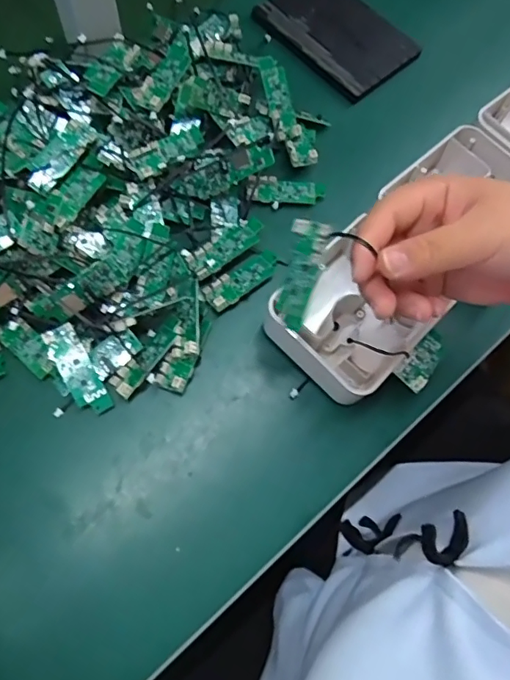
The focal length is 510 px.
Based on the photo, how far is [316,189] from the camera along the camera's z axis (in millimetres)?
448

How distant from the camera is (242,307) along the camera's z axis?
41.6cm

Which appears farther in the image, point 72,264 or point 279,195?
point 279,195

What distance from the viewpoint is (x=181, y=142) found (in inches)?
16.29

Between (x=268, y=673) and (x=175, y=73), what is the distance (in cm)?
52.4

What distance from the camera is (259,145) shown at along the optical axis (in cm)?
44.3

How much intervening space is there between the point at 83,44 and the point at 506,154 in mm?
368

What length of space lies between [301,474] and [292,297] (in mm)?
132

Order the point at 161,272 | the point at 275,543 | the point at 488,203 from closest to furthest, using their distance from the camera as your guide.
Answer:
the point at 488,203, the point at 275,543, the point at 161,272

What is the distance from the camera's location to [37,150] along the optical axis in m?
0.388

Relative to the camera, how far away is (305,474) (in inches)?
14.64

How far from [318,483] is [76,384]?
0.623ft

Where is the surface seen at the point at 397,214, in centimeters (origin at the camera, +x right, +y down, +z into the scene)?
(7.7, -6.8, 27.7)

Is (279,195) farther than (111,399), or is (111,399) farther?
(279,195)

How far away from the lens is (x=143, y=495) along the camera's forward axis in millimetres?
367

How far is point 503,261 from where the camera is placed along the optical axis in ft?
0.905

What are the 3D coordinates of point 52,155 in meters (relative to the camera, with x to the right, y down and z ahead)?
(-0.158, -0.144, 0.388)

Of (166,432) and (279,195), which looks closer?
(166,432)

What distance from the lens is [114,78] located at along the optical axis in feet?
1.322

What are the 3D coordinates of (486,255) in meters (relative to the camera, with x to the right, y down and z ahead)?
(0.120, -0.044, 0.268)

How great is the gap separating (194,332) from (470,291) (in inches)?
7.52

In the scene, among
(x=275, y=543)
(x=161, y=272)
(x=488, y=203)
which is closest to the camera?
(x=488, y=203)

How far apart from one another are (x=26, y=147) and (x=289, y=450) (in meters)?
0.307
